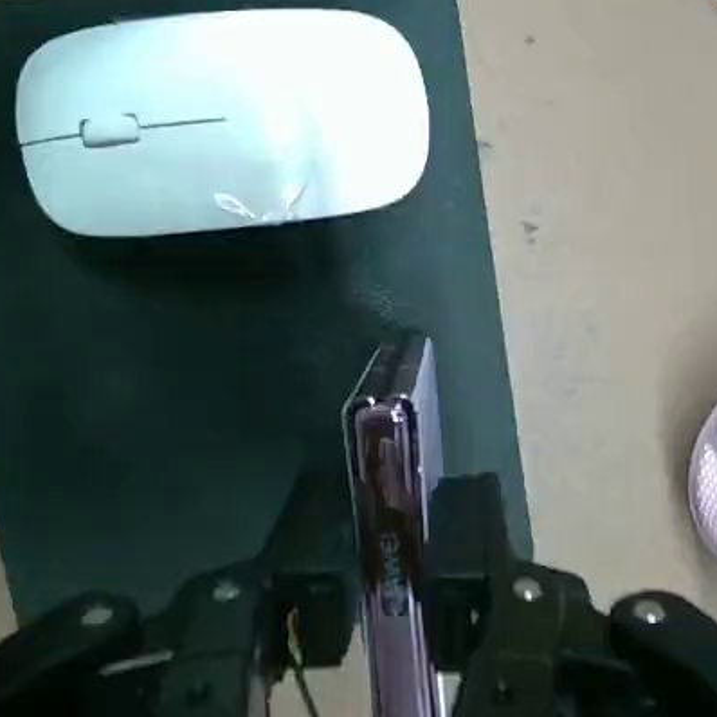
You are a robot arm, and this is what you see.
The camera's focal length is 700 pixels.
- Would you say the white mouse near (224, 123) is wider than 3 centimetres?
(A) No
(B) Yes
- (B) Yes
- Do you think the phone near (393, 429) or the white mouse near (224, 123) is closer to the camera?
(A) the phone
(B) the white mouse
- (A) the phone
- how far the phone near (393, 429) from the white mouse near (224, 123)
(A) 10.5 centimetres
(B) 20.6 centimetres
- (A) 10.5 centimetres
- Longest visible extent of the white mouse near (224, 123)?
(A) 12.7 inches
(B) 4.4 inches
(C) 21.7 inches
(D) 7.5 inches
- (B) 4.4 inches
